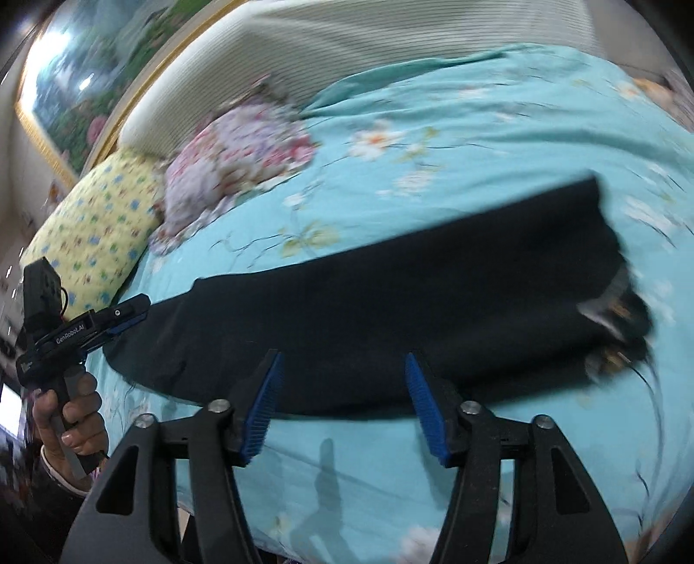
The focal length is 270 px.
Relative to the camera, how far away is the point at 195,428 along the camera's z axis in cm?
6.3

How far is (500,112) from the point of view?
0.880 ft

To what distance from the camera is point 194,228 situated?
20.83 inches

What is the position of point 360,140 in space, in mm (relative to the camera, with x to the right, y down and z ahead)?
(27, -254, 416)

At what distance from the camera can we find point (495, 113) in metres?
0.272

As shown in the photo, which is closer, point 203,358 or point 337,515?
point 337,515

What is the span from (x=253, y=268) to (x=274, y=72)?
462mm

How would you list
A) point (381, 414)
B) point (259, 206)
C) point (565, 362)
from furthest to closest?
point (259, 206) → point (381, 414) → point (565, 362)

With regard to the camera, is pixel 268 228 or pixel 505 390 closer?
pixel 505 390

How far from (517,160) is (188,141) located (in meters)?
0.705

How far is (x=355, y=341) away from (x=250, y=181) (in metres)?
0.421

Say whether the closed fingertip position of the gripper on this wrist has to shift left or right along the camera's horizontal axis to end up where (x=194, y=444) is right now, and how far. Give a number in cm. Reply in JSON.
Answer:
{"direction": "left", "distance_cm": 4.3}

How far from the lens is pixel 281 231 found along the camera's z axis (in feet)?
1.169

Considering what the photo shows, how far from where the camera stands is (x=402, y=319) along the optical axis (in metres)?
0.181

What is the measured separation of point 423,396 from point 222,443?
0.071 metres

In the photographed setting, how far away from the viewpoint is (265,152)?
1.525 feet

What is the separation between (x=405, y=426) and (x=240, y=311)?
0.682 feet

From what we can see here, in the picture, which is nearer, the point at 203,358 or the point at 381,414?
the point at 381,414

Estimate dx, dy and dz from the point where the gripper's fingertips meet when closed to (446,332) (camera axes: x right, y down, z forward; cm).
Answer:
(6.3, -0.8, 2.9)

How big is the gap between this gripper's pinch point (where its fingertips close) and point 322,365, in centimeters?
7.6

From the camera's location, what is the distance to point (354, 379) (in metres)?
0.180

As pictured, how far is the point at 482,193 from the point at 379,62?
1.477ft

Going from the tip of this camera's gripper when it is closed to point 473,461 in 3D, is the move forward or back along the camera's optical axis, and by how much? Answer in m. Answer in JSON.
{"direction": "back", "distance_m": 0.077}

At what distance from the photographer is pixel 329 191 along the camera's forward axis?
0.363 m

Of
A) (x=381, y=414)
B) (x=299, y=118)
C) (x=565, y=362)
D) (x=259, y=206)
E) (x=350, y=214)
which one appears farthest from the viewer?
(x=299, y=118)

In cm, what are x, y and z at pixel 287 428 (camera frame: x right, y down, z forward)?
(-4.4, 10.9, 18.2)

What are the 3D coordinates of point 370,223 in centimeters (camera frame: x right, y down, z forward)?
(2.7, -6.6, 27.6)
